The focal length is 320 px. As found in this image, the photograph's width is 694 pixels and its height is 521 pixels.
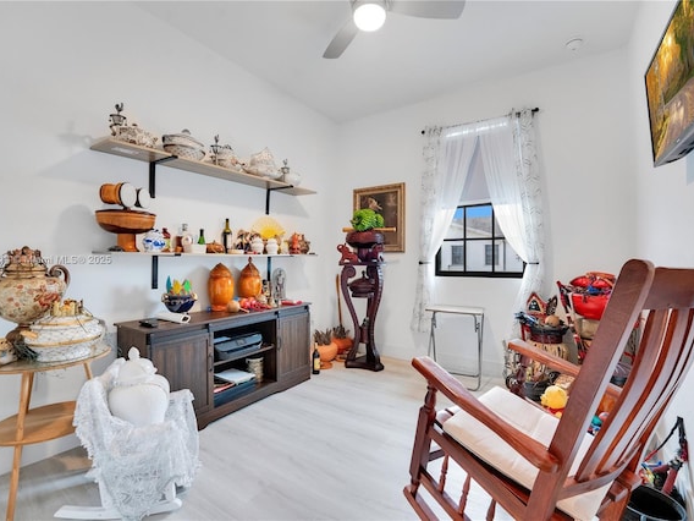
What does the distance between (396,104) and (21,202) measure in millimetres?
3444

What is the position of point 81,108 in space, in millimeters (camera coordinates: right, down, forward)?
(-1688, -967, 2050)

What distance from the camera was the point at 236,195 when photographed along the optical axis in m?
3.03

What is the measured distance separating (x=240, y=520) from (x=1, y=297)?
150 cm

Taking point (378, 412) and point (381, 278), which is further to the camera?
point (381, 278)

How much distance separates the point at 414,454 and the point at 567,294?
1969 mm

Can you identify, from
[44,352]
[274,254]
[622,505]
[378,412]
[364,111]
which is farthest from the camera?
[364,111]

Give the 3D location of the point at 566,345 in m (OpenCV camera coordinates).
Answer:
(1.89, 0.73, 2.80)

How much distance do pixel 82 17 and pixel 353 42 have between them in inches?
73.9

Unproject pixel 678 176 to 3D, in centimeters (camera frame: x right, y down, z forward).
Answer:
(160, -40, 157)

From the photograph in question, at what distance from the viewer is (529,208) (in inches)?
116

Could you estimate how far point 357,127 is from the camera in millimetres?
4172

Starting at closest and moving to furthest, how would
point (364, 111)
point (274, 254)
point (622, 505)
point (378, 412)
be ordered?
1. point (622, 505)
2. point (378, 412)
3. point (274, 254)
4. point (364, 111)

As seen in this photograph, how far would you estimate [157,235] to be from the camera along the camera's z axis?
2.26 metres

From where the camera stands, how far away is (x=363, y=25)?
203cm

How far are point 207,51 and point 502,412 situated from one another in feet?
11.1

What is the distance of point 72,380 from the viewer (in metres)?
2.00

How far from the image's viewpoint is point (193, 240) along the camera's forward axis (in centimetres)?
265

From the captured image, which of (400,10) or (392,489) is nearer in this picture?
(392,489)

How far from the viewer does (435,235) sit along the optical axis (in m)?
3.47

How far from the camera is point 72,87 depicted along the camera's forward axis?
2015 millimetres

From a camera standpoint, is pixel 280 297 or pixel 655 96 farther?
pixel 280 297

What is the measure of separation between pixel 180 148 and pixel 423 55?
2187 millimetres
